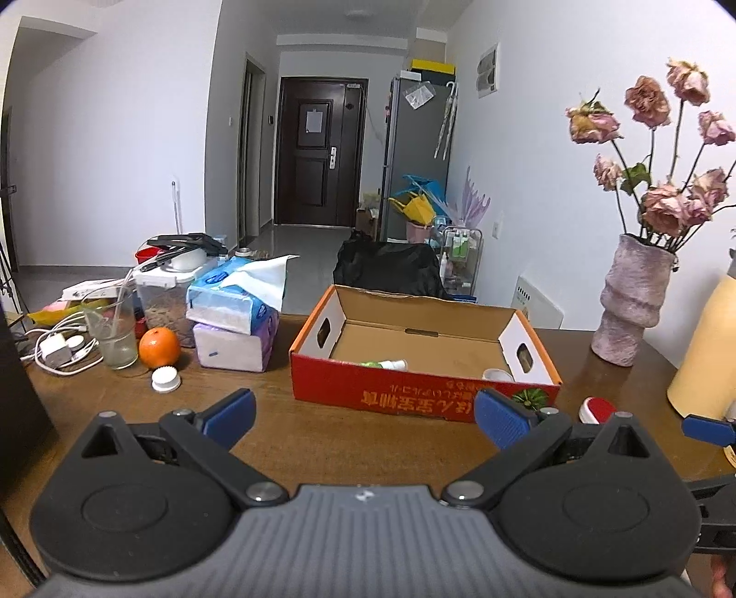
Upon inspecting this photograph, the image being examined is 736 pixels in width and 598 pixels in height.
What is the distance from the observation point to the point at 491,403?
0.404ft

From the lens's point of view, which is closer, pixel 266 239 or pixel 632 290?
pixel 632 290

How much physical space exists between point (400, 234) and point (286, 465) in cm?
281.7

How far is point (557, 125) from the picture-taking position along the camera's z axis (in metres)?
1.146

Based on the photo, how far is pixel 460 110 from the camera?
97.77 inches

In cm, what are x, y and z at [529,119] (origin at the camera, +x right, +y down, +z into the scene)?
(80.5, -91.9, 137.5)

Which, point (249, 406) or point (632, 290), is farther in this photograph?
point (632, 290)

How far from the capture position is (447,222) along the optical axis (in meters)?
2.308

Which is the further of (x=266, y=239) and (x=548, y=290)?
(x=266, y=239)

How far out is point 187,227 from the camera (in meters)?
2.493

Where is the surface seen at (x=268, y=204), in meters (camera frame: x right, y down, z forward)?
(-1.326, -1.400, 4.432)

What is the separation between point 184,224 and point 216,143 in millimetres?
736

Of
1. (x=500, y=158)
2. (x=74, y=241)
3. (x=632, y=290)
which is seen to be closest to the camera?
(x=632, y=290)

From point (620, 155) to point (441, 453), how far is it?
0.469 metres

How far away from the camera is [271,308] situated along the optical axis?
0.463 m

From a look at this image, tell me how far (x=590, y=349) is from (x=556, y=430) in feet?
2.148

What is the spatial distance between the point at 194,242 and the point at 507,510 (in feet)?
1.650

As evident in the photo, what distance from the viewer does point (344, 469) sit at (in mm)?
327

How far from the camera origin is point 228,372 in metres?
0.454

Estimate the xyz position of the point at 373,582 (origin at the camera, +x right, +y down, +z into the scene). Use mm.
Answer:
(1, 40, 38)

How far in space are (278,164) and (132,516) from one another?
4910 millimetres

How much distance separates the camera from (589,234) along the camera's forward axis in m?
1.002

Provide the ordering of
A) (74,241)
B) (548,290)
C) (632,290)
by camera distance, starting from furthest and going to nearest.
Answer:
(74,241)
(548,290)
(632,290)
